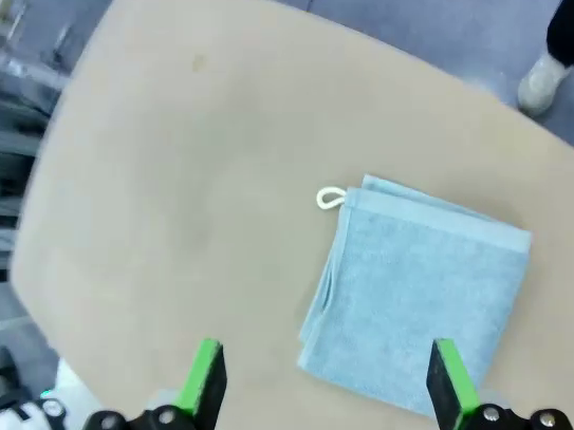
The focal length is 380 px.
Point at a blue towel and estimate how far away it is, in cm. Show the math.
Location: (423, 269)
Edges: (324, 269), (501, 332)
Span in pixels = √((501 - 324)² + (332 - 269)²) = 188 px
Real span ≈ 17.7 cm
Depth = focal length · real span / span in pixels = 380 · 17.7 / 188 = 35.8 cm
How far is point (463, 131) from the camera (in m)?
0.33
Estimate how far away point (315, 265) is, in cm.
36.9
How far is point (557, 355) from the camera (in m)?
0.30
